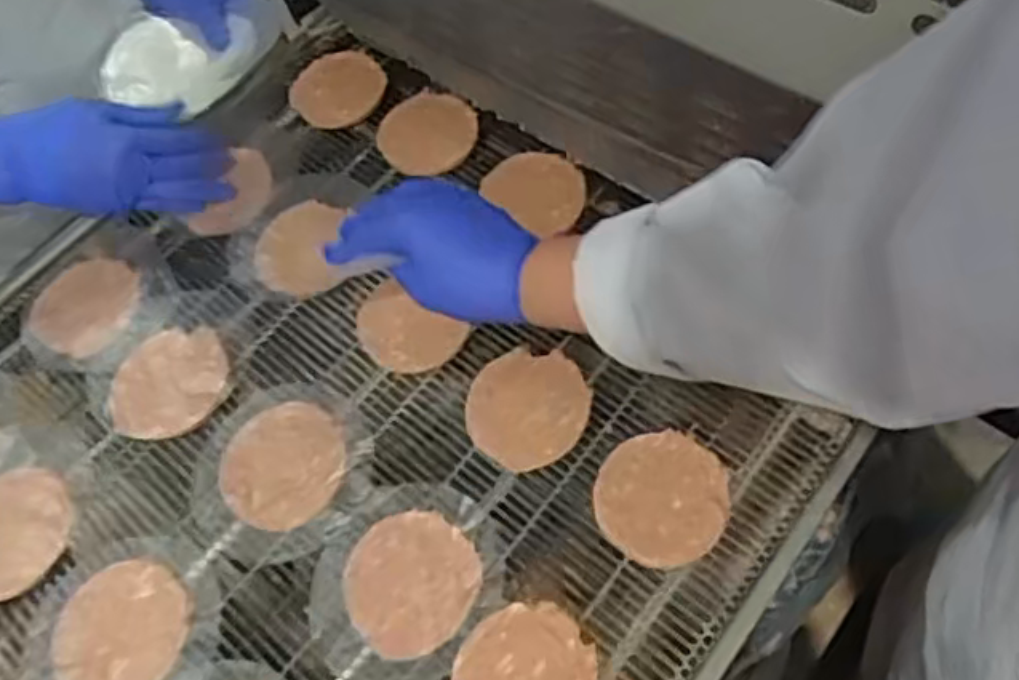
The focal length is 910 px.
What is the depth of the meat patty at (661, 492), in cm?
59.1
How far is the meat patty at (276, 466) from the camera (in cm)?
63.2
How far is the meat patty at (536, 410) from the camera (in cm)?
63.6
